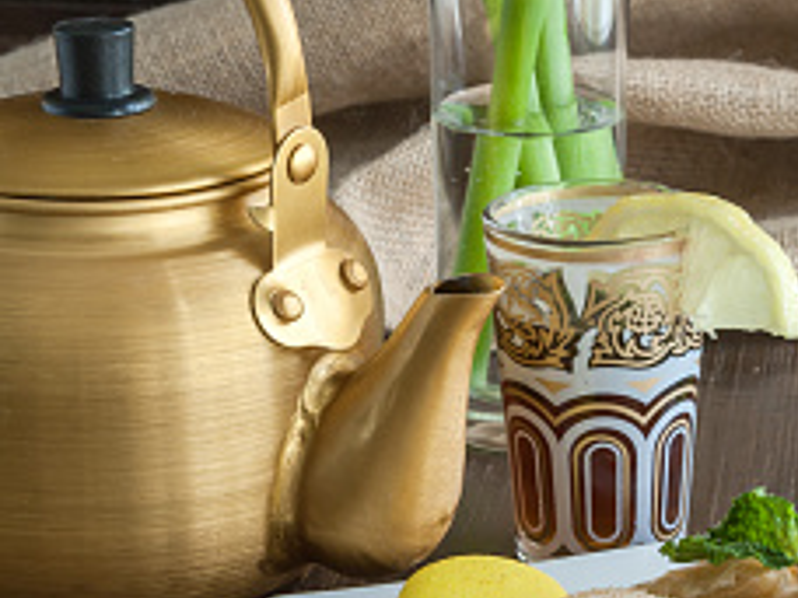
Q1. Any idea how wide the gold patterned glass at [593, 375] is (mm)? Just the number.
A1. 47

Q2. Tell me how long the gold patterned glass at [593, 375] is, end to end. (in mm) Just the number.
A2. 86

